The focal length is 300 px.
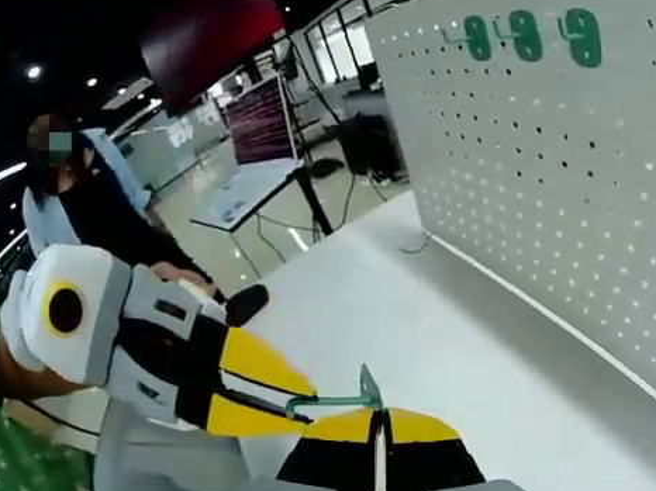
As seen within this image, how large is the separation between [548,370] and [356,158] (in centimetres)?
264.3

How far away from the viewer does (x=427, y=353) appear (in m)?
0.329

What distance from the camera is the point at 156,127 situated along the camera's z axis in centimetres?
509.5

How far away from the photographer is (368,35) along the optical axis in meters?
0.335

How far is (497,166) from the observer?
26.5cm

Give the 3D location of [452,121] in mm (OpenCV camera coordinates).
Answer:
(134, -144, 294)

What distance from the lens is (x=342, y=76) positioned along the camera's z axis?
486.3cm

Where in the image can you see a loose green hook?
[334, 401]

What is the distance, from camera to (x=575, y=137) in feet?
0.526

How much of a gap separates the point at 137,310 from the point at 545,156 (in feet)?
1.066

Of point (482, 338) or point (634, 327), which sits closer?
point (634, 327)

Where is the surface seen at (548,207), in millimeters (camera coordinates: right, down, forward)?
(206, -41, 225)

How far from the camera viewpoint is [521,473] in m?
0.170

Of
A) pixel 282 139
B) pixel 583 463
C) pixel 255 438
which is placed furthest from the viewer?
pixel 282 139

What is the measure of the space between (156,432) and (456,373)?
372 millimetres

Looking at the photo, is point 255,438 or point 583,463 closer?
point 583,463

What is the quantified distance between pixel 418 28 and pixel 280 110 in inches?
19.46

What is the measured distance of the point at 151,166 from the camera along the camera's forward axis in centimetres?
527.8
